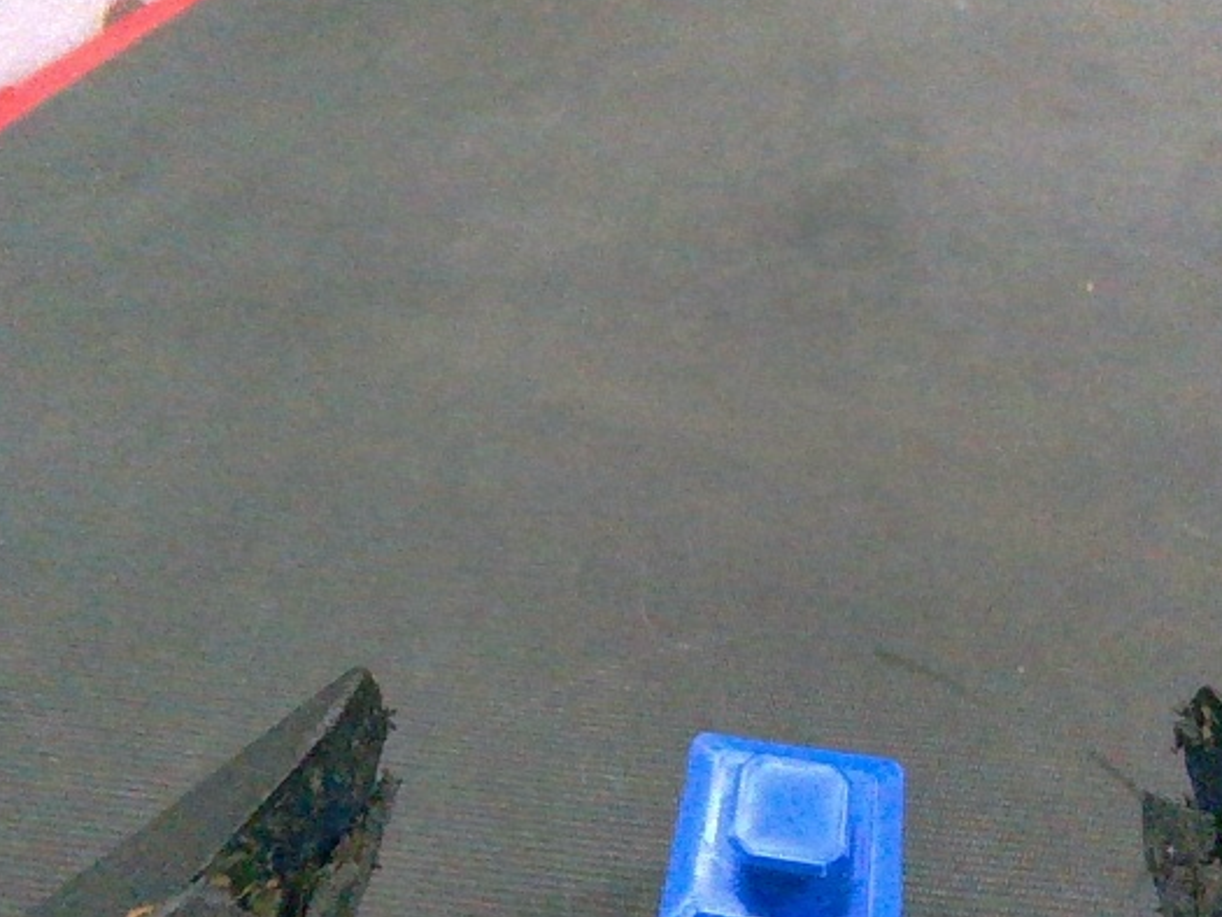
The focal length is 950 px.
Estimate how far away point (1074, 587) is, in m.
0.323
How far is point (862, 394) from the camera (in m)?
0.398
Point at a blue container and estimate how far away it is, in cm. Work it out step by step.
Position in the image: (778, 915)
Edges: (666, 886), (898, 897)
Apparent size = √((898 - 666)² + (897 - 886)²) = 232 px
True size ≈ 4.4 cm
Depth = focal length · true size / apparent size = 950 · 4.4 / 232 = 18.0 cm
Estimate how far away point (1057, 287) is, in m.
0.458
